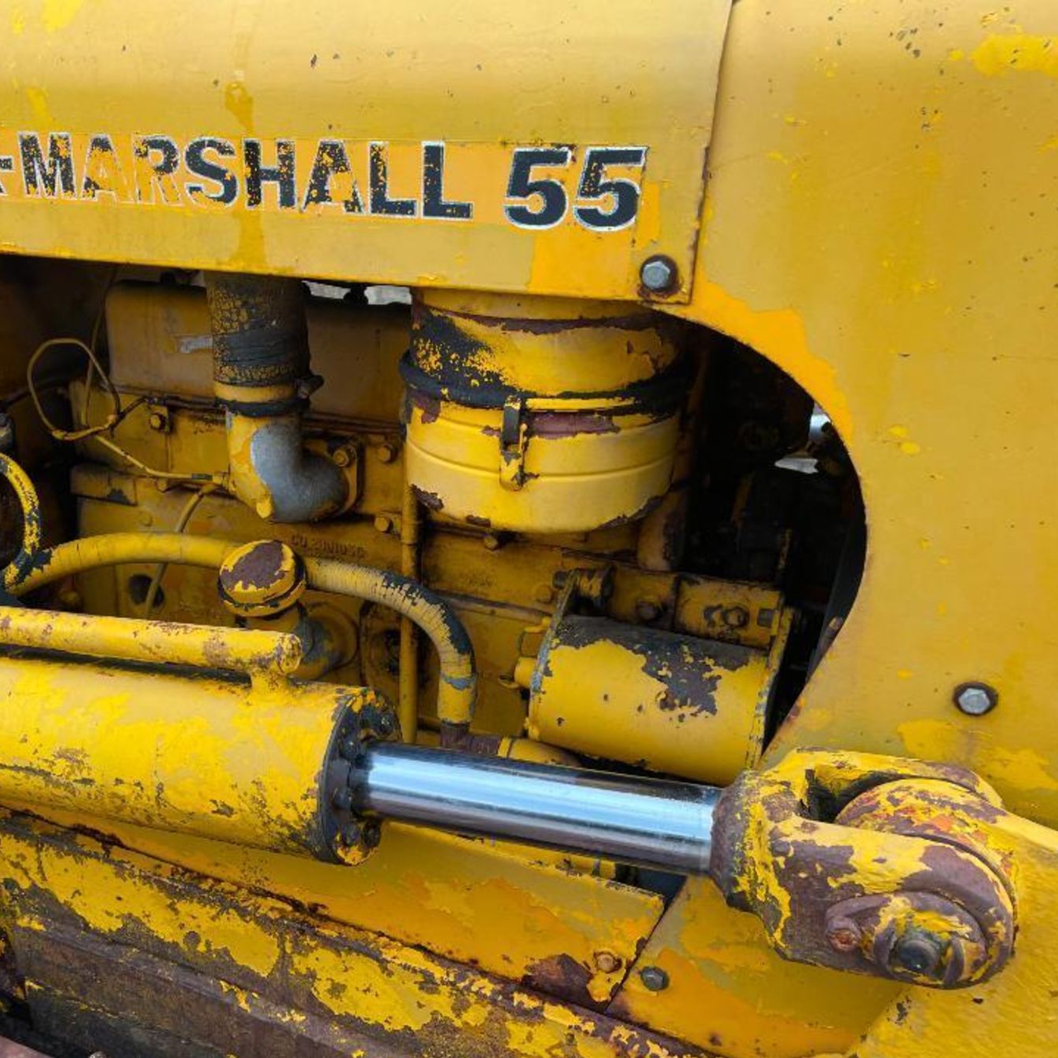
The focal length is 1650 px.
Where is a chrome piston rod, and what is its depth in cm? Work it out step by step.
Location: (539, 806)
Opposite edges: (353, 775), (708, 832)
Span in pixels = sqrt((708 - 353)**2 + (832 - 775)**2) = 360 px
Physical span ~ 27.1 cm
Distance from the camera = focal length * physical span / span in pixels = 1650 * 27.1 / 360 = 124.2 cm
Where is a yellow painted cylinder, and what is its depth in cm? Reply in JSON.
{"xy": [71, 737], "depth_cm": 133.4}
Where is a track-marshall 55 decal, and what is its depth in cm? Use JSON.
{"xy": [240, 173], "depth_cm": 123.4}
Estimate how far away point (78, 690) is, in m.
1.359
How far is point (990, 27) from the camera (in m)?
1.008
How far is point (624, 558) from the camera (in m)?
1.527
